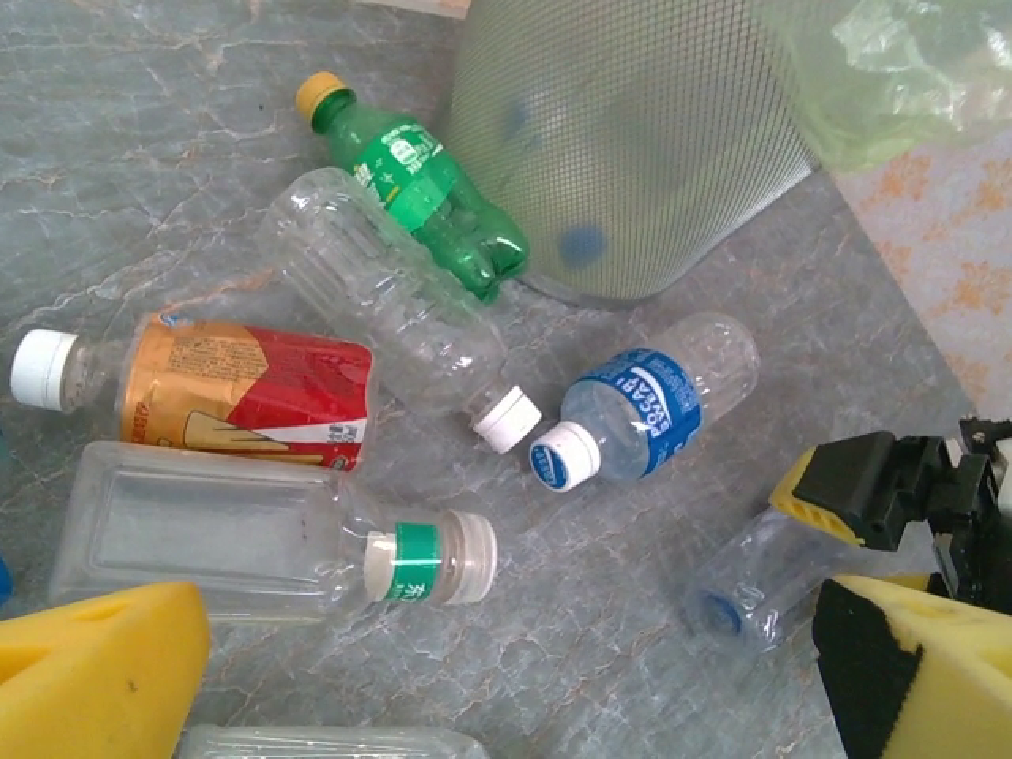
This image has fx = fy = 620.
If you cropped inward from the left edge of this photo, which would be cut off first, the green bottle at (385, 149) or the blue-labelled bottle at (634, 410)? the green bottle
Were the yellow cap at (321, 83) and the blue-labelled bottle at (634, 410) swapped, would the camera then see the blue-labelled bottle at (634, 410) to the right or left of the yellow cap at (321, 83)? left
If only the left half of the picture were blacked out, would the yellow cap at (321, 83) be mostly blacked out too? yes
